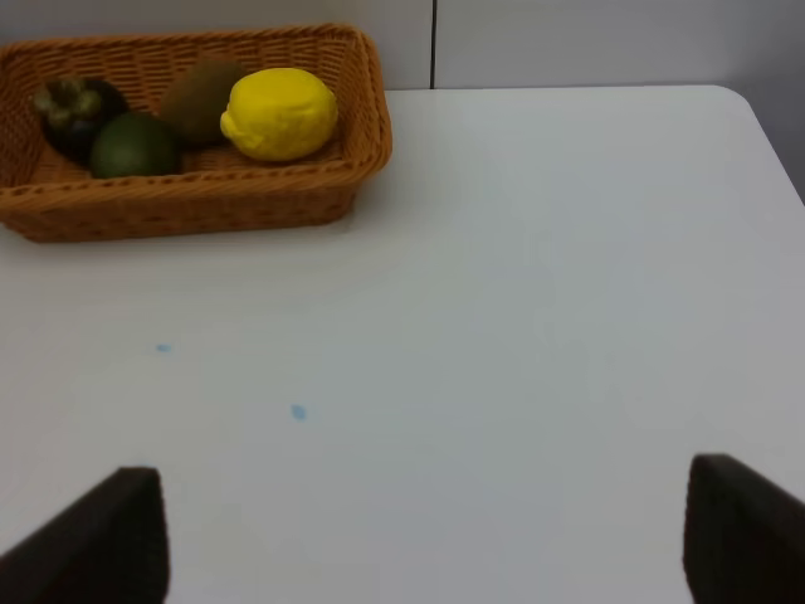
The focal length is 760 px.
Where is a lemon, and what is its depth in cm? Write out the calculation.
Position in the image: (281, 116)
Opposite edges: (223, 114), (336, 114)
Span in pixels = 336 - 223 = 113 px
Actual span ≈ 8.2 cm
Distance = focal length * actual span / span in pixels = 760 * 8.2 / 113 = 55.2 cm
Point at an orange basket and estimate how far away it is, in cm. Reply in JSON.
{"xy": [224, 191], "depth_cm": 48.1}
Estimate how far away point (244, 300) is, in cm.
50.5
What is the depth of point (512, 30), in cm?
63.0
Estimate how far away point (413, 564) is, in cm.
38.2
